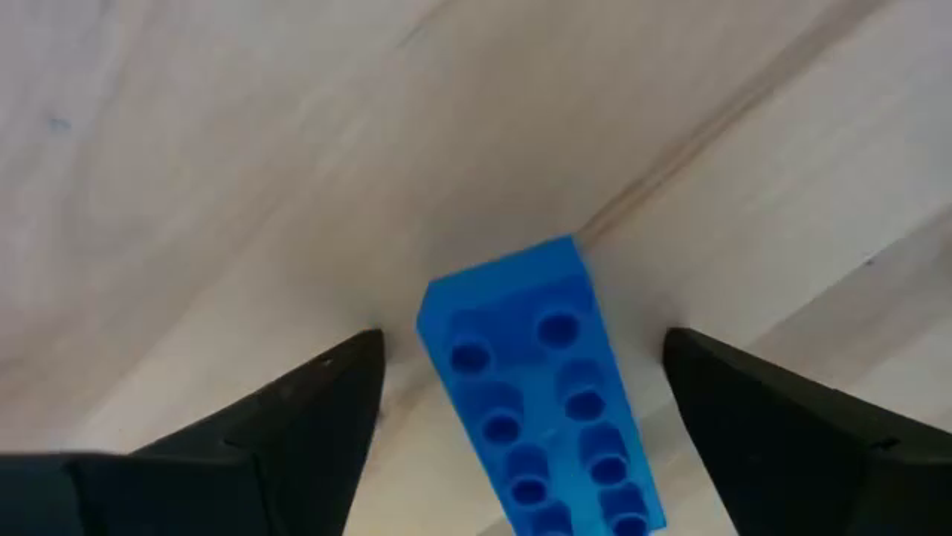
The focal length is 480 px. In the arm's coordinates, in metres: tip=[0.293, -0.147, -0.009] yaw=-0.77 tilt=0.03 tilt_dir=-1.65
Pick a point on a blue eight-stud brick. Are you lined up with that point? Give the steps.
Blue eight-stud brick: pixel (539, 402)
Where the gripper would land: (524, 356)
Error right in the picture ≈ 0.001 m
Error up in the picture ≈ 0.002 m
Picture right, in the arm's axes = (cos(yaw), sin(yaw)) = (cos(-0.77), sin(-0.77)) = (0.718, -0.696)
Picture up, in the arm's axes = (-sin(yaw), cos(yaw)) = (0.696, 0.718)
Move = error right · picture right + error up · picture up = 0.001 · (0.718, -0.696) + 0.002 · (0.696, 0.718) = (0.002, 0.001) m
New position = tip + move = (0.293, -0.147) + (0.002, 0.001) = (0.295, -0.146) m
Distance to move = √(0.002² + 0.001²) = 0.002 m
Lined up (within 0.02 m)? 0.002 < 0.02, so yes
